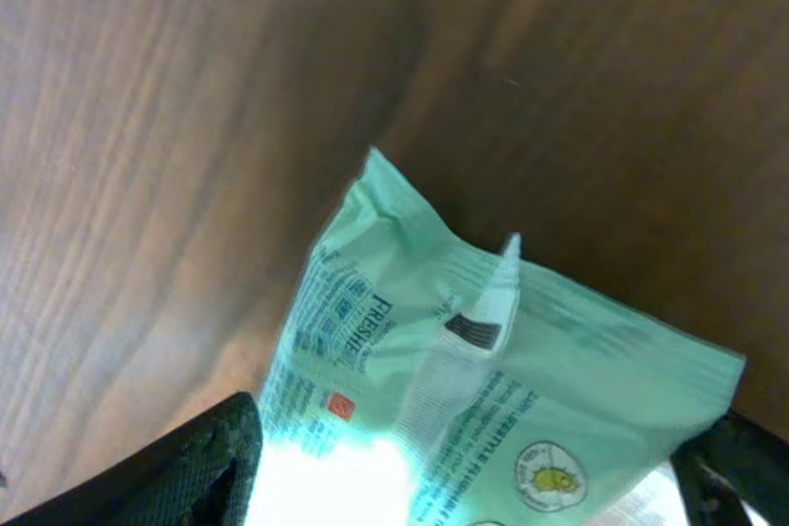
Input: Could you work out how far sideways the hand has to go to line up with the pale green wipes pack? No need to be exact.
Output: 4 mm to the right
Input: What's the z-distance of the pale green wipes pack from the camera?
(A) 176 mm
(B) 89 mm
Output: B
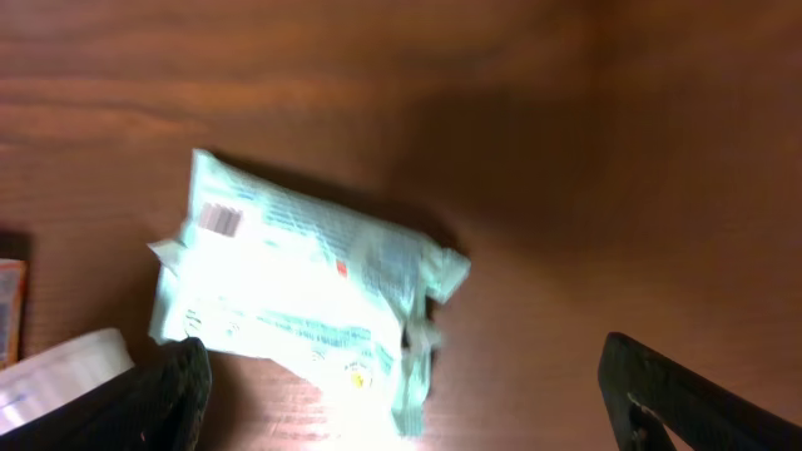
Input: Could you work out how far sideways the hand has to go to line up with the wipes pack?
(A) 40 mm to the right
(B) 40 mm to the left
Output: B
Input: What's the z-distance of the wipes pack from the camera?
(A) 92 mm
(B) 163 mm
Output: B
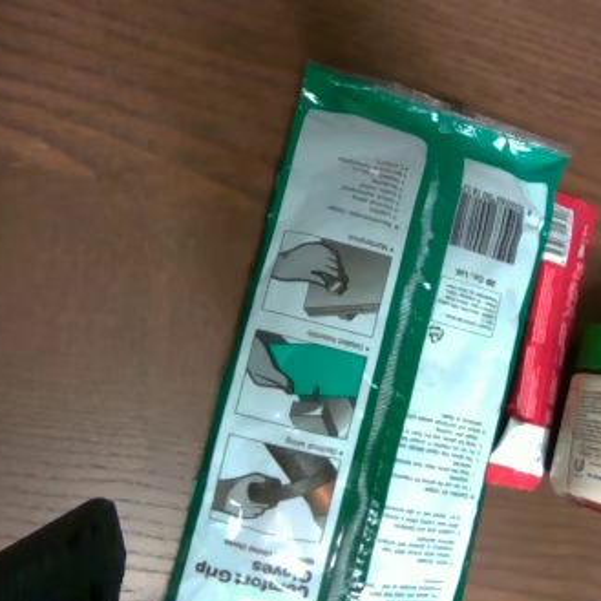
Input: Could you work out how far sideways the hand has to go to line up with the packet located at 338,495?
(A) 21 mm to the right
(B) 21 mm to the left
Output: B
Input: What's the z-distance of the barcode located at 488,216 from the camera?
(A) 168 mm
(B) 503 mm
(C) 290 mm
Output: C
